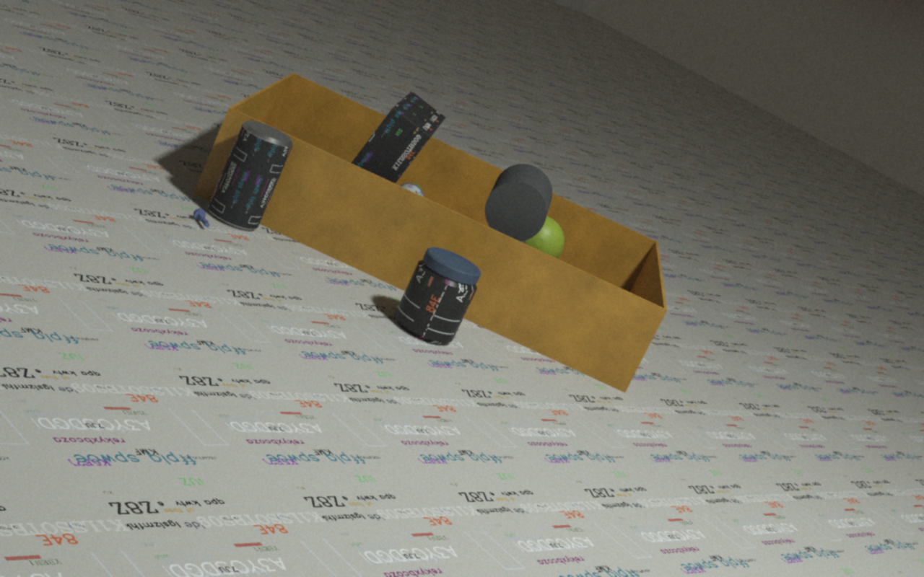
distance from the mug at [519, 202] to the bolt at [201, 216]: 40 cm
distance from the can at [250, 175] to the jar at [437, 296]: 28 cm
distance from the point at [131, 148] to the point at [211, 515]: 93 cm
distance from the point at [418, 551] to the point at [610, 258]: 110 cm
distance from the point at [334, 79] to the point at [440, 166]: 83 cm
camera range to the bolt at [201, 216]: 184 cm
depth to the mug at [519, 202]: 195 cm
